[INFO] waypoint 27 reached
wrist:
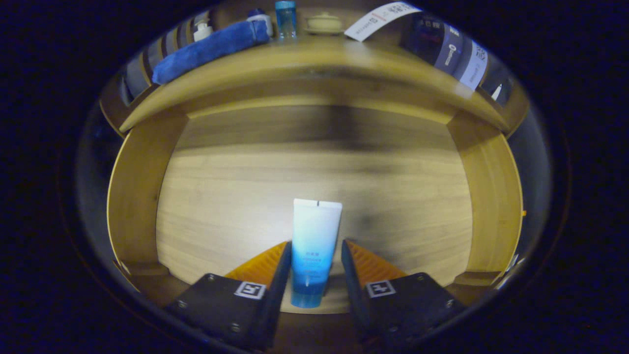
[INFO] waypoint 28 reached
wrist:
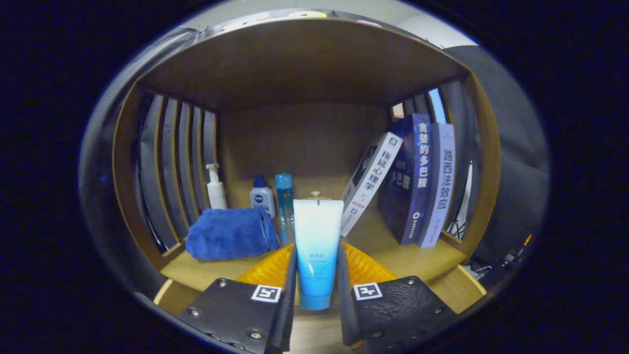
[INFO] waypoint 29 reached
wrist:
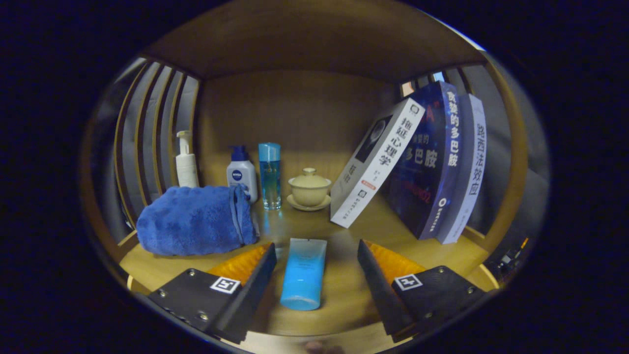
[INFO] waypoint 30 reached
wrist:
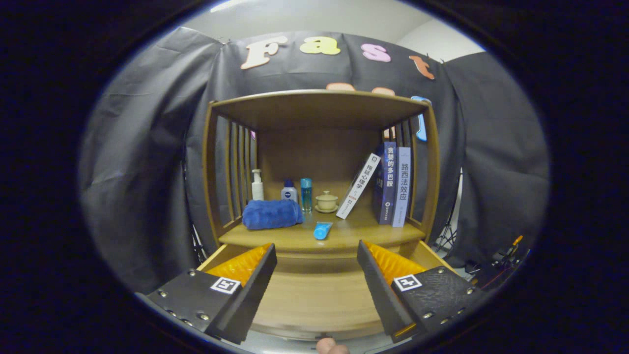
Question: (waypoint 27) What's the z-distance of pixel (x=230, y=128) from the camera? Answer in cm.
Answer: 20.7

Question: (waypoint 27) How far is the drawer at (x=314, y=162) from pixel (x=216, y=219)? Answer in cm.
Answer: 14.5

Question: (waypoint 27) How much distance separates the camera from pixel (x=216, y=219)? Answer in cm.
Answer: 16.1

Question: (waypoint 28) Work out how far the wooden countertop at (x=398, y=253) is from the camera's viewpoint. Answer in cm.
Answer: 23.6

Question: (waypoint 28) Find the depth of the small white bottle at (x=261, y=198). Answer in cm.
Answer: 39.6

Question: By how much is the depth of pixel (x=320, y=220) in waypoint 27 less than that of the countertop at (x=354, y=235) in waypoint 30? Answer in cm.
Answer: 26.1

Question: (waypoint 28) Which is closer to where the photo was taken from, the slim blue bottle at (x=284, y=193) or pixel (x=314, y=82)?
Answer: pixel (x=314, y=82)

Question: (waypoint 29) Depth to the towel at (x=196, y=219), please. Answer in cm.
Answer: 13.6

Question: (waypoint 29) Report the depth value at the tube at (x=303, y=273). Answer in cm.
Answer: 11.7

